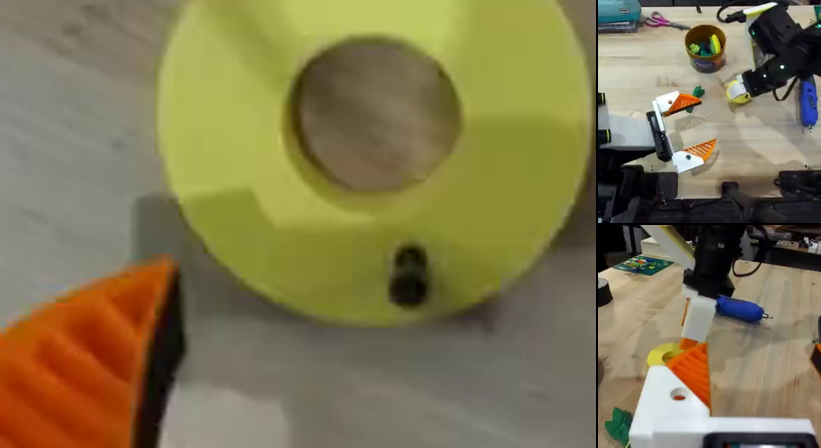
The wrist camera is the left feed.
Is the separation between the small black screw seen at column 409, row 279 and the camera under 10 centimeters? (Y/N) N
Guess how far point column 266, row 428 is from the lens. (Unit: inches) 10.7
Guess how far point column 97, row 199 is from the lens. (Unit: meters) 0.262
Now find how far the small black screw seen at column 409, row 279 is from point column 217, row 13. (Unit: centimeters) 6.7
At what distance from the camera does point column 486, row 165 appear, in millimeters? 233
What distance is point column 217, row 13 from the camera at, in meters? 0.231
